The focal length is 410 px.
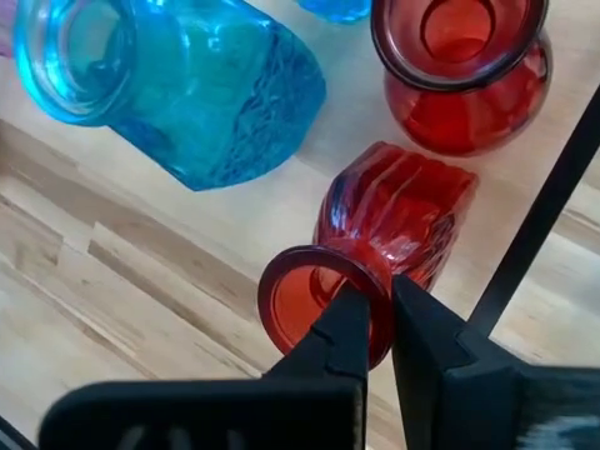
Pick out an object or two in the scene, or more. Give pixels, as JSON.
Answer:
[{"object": "red vase", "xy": [388, 231]}]

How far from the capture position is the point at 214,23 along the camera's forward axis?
13.4cm

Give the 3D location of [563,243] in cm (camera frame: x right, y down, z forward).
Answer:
(21.1, 1.4, 30.6)

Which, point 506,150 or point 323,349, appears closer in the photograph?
point 323,349

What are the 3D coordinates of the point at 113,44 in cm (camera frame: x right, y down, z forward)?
(-5.2, -5.1, 11.9)

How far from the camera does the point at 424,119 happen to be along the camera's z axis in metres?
0.164

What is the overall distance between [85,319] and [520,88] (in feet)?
1.826

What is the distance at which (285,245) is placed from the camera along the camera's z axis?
24.3cm

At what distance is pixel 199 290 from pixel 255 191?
9.76 inches

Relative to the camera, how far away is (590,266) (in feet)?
0.982

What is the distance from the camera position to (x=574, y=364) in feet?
1.025

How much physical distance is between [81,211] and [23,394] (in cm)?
30.0

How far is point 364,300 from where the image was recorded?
0.290ft

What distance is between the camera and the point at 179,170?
15.2 cm

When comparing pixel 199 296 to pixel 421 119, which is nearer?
pixel 421 119

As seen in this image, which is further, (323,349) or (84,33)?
(84,33)

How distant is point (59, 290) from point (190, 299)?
20.7 centimetres

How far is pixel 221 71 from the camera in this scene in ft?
0.450
